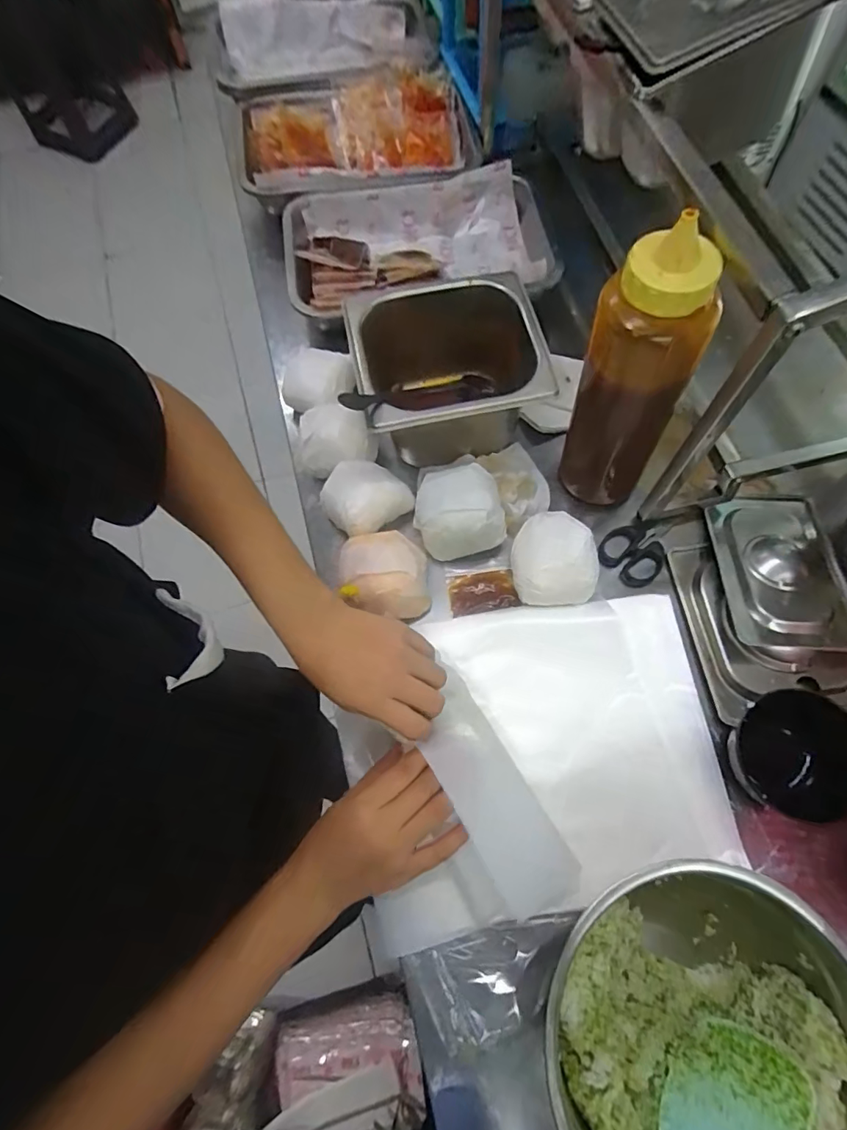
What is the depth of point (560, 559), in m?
0.429
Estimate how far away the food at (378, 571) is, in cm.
44.5
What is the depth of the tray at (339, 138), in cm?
64.1
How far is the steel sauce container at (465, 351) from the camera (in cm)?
47.8
